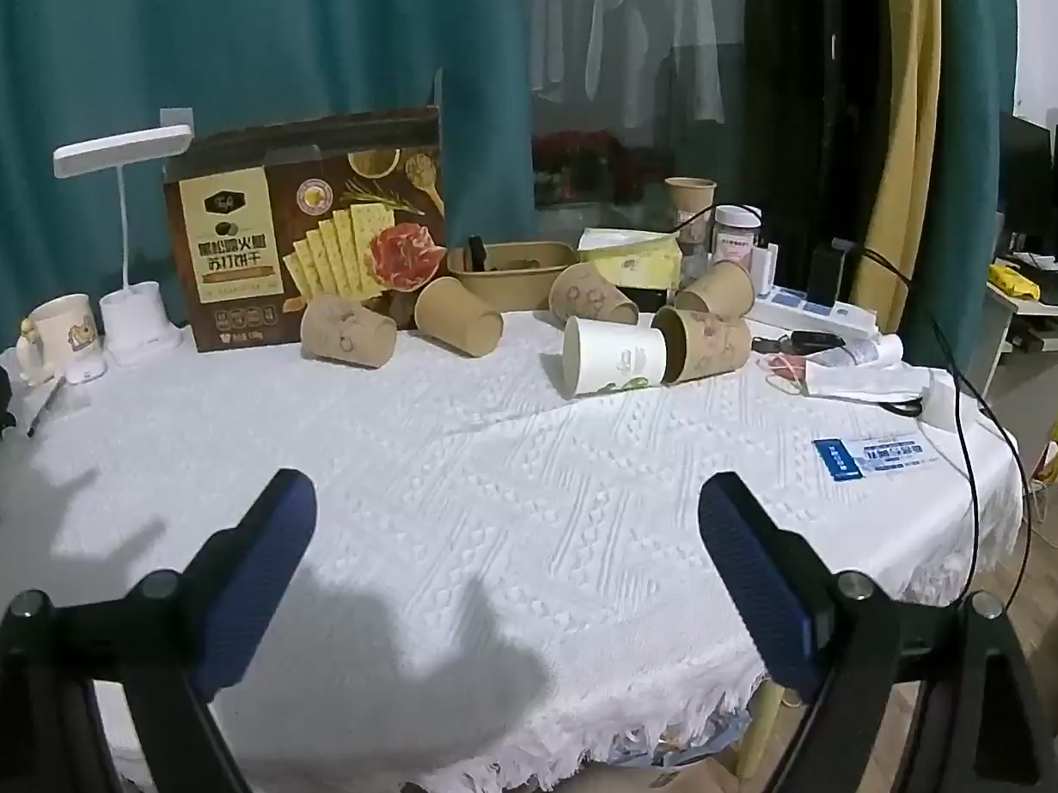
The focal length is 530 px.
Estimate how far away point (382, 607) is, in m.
0.278
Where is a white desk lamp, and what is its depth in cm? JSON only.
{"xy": [140, 332], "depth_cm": 58.3}
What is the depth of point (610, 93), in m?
1.247
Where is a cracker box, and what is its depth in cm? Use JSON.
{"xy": [278, 216], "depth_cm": 54.9}
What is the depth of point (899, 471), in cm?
33.6
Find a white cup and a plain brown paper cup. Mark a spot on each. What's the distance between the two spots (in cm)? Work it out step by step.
White cup: pixel (603, 355), depth ≈ 45.2 cm
Plain brown paper cup: pixel (450, 313), depth ≈ 56.3 cm
Difference across the image ≈ 14.8 cm
Depth difference = 56.3 - 45.2 = 11.1 cm
Total distance = √(difference across the image² + depth difference²) = √(14.8² + 11.1²) = 18.5 cm
